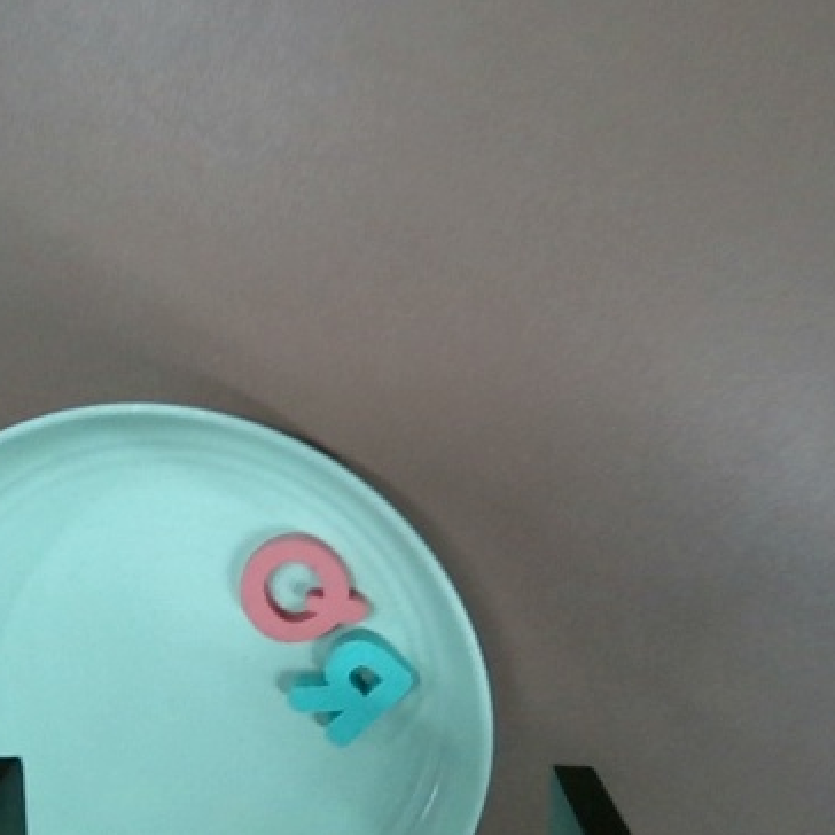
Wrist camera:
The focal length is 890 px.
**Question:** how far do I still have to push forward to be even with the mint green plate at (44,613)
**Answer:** 11.7 centimeters

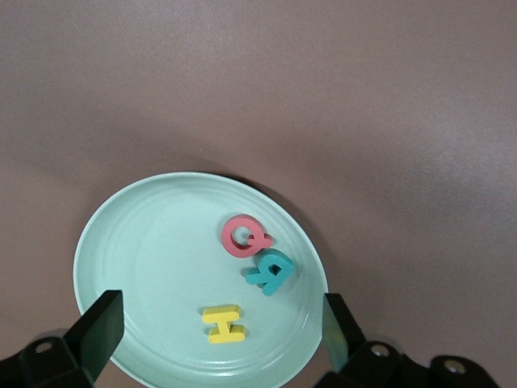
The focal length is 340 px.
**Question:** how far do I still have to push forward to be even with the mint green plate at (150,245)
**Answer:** 11.3 centimeters

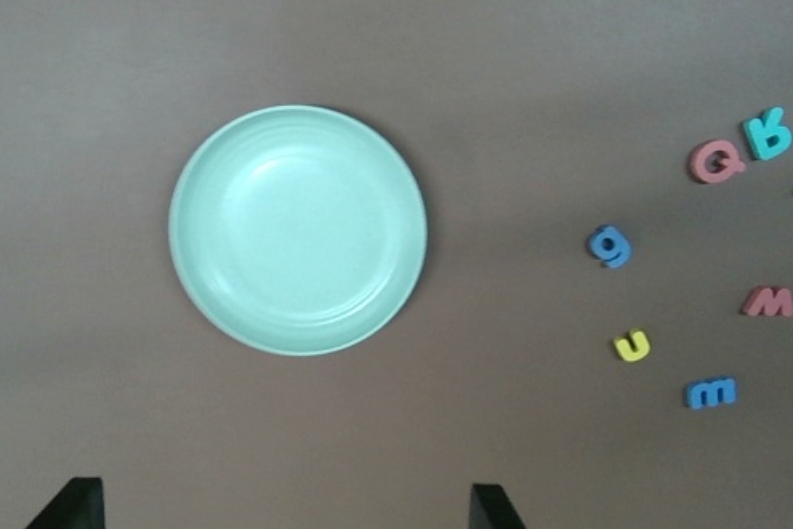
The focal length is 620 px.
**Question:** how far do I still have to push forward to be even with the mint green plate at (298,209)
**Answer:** 34.7 centimeters

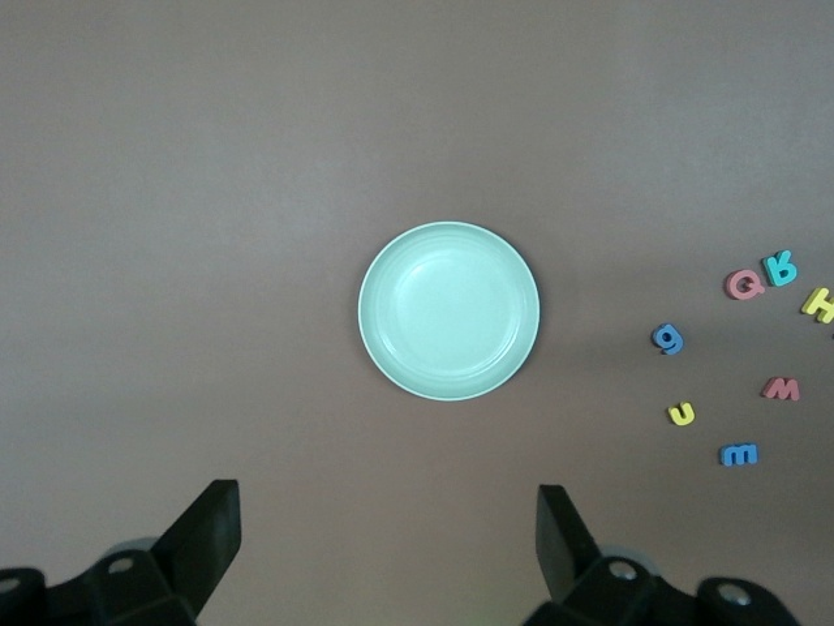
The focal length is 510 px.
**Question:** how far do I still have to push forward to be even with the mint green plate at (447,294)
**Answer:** 41.5 centimeters

